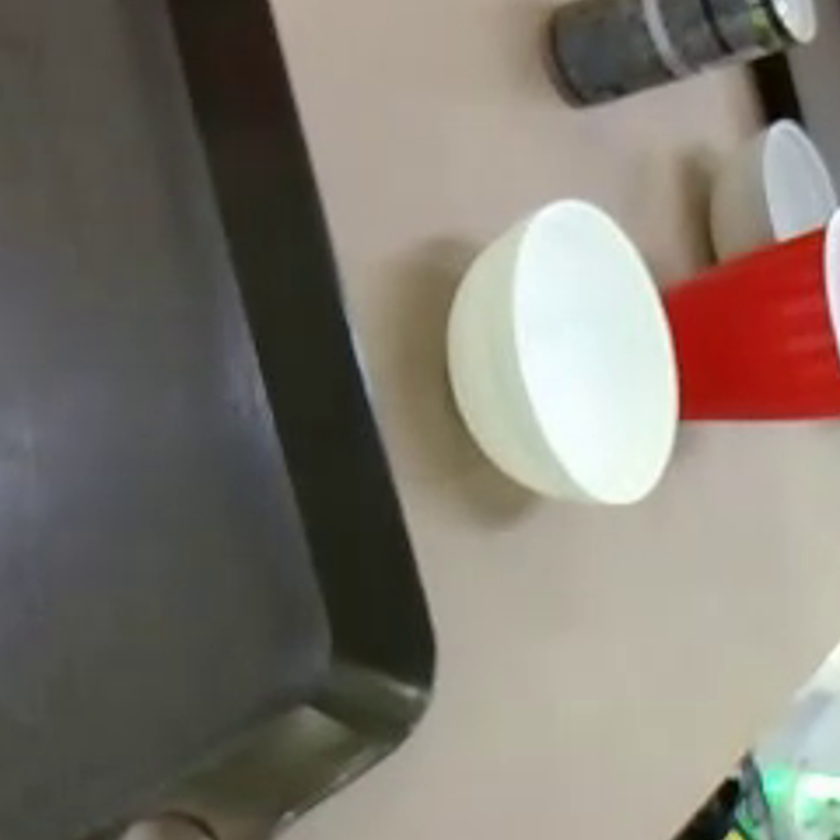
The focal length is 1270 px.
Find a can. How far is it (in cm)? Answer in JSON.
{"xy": [722, 5], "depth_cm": 49.9}
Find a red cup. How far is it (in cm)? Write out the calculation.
Position in the image: (785, 334)
Endpoints: (773, 247), (801, 416)
Apparent size = sqrt((801 - 773)**2 + (416 - 247)**2) = 171 px
True size ~ 7.3 cm
Depth = focal length * true size / apparent size = 1270 * 7.3 / 171 = 54.2 cm
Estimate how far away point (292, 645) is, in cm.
39.0
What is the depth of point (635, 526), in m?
0.564
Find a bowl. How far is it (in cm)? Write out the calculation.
Position in the image: (558, 337)
Endpoints: (563, 201), (563, 498)
Apparent size = 498 - 201 = 297 px
True size ~ 10.5 cm
Depth = focal length * true size / apparent size = 1270 * 10.5 / 297 = 44.9 cm
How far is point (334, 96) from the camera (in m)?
0.427
